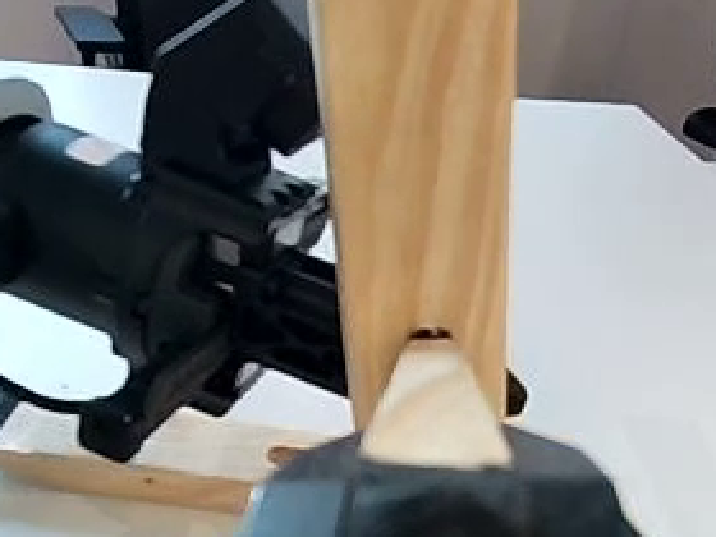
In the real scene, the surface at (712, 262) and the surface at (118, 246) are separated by 47 centimeters, point to point.
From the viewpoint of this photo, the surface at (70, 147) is 22 centimeters away.
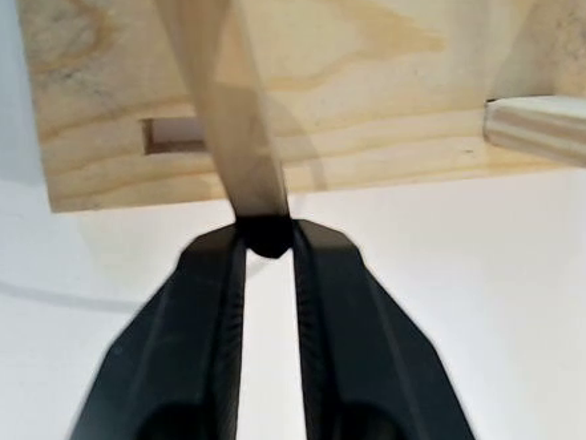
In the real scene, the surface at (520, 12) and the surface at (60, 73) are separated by 17 centimeters, point to point.
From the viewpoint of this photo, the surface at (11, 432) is 16 centimeters away.
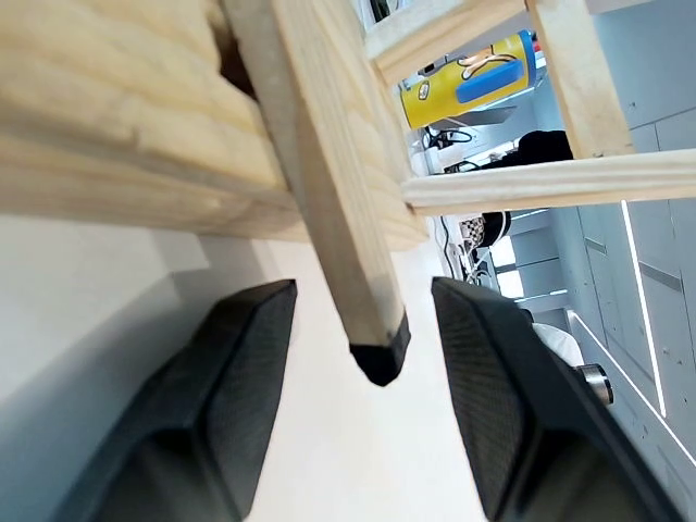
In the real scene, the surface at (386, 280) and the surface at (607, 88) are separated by 19 centimeters, point to point.
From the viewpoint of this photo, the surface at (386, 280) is 8 centimeters away.
